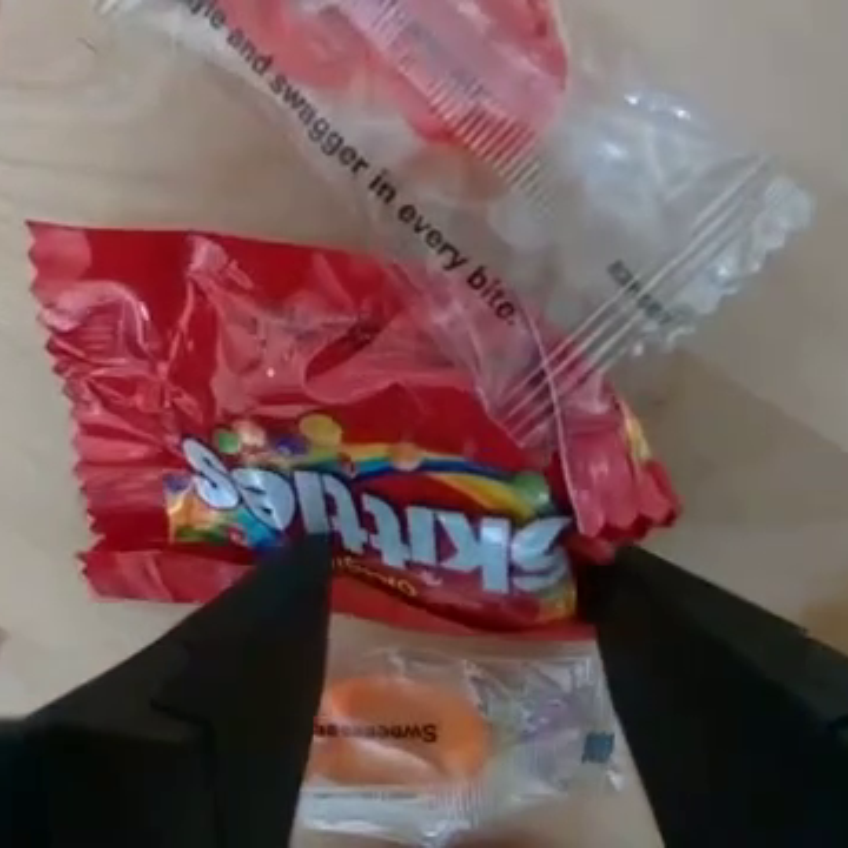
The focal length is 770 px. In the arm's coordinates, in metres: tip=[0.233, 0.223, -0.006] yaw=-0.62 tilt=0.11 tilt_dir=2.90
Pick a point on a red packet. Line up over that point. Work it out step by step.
Red packet: at (340, 472)
Going straight down, the gripper lands at: (463, 560)
Gap right in the picture ≈ -0.016 m
Gap up in the picture ≈ 0.018 m
Picture right, in the arm's axes = (cos(yaw), sin(yaw)) = (cos(-0.62), sin(-0.62)) = (0.814, -0.581)
Picture up, in the arm's axes = (-sin(yaw), cos(yaw)) = (0.581, 0.814)
Move = gap right × picture right + gap up × picture up = -0.016 × (0.814, -0.581) + 0.018 × (0.581, 0.814) = (-0.003, 0.024) m
New position = tip + move = (0.233, 0.223) + (-0.003, 0.024) = (0.230, 0.247) m
Distance to move = √((-0.003)² + 0.024²) = 0.024 m
Already lined up (within 0.02 m)? 0.024 ≥ 0.02, so no
